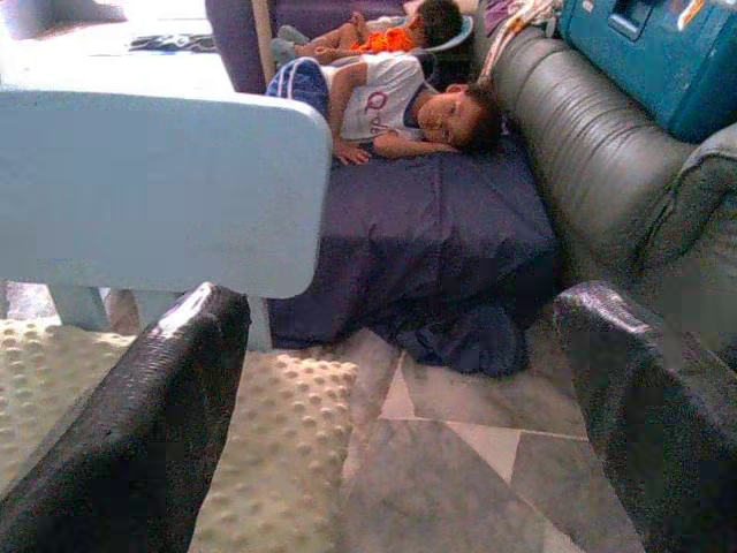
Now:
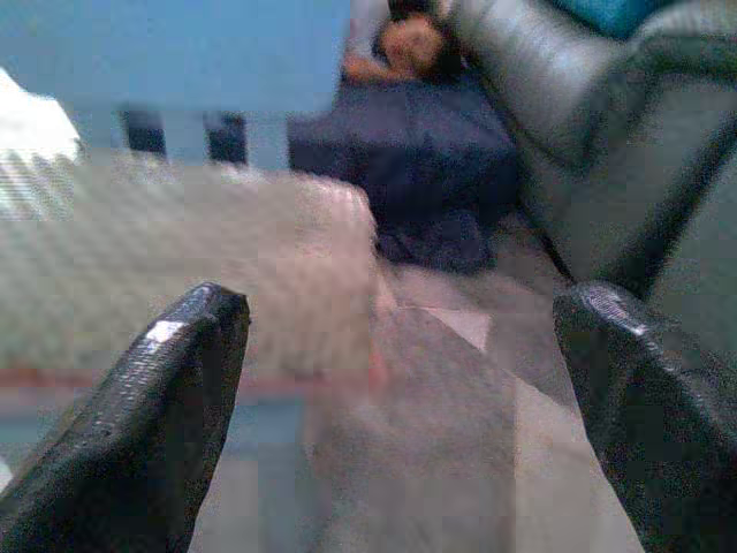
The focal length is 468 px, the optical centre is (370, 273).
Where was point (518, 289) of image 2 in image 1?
[556, 400]
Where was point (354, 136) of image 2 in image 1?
[374, 229]
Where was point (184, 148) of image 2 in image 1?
hidden
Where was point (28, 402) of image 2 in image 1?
out of view
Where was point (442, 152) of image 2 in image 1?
[473, 247]
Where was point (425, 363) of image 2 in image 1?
[440, 494]
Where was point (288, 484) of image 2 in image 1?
out of view
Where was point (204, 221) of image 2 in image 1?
hidden
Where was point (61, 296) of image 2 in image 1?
out of view
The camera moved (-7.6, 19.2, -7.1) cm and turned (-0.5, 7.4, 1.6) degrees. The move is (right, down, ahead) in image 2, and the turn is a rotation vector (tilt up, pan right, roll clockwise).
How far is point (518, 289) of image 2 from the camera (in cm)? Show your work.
In image 1: (556, 400)
Lens distortion: small
Without the rotation = (556, 400) rotated by (0.5, -7.4, -1.6) degrees = (492, 386)
Disparity in y = 386 - 289 = 97 px
Pixels from centre = 386 - 273 = 113 px
Depth = (focal length × move down - pixels from centre × move ahead) / disparity = (468 × 19.2 - 113 × (-7.1)) / 97 = (8985.6 - (-802.3)) / 97 = 9787.9 / 97 = 100.9 cm
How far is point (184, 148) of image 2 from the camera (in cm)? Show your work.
In image 1: hidden, so can't triangulate
Depth by eye ≈ 52.3 cm
